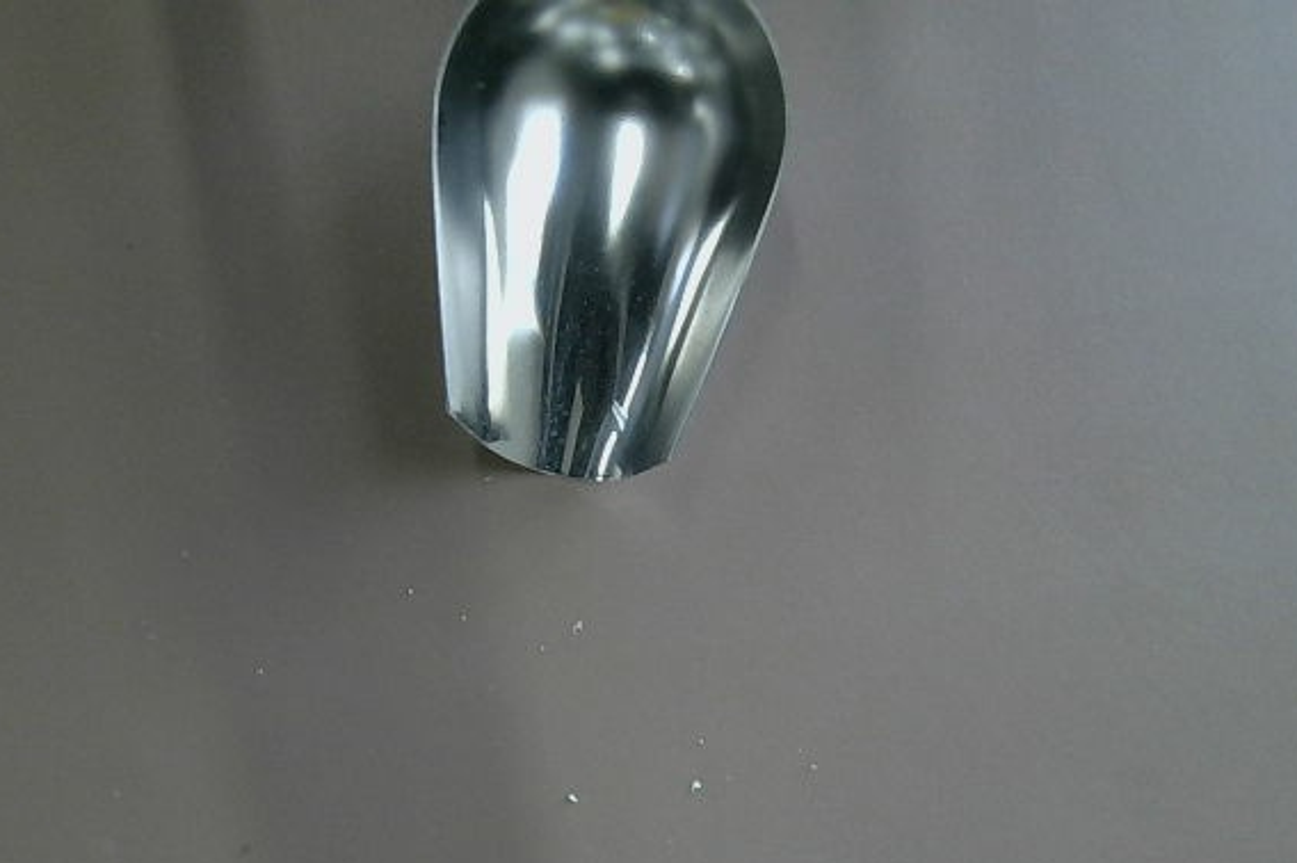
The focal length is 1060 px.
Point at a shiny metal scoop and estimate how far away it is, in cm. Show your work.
Pixel: (608, 142)
Edge pixels: (439, 239), (756, 239)
Size in the image = 756 - 439 = 317 px
Physical size ~ 8.8 cm
Depth = focal length * physical size / size in the image = 1060 * 8.8 / 317 = 29.4 cm
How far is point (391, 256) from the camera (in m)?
0.324
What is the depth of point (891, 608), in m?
0.329
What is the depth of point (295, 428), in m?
0.328
